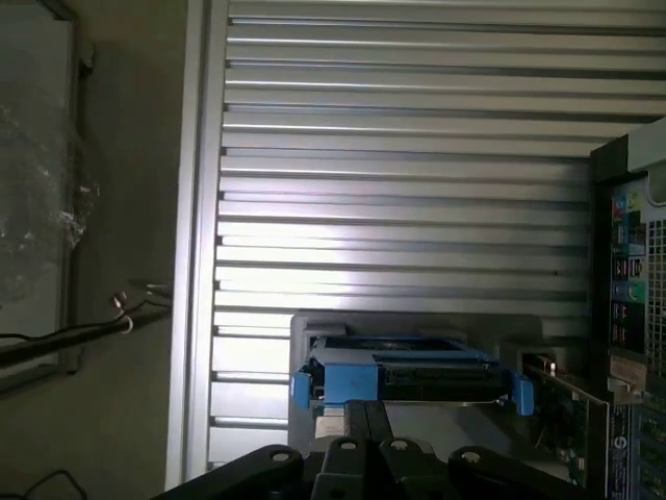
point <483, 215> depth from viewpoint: 35.6 cm
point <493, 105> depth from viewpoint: 36.0 cm
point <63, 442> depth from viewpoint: 119.0 cm
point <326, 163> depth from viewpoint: 36.3 cm
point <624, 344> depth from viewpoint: 31.5 cm
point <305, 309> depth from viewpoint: 35.7 cm
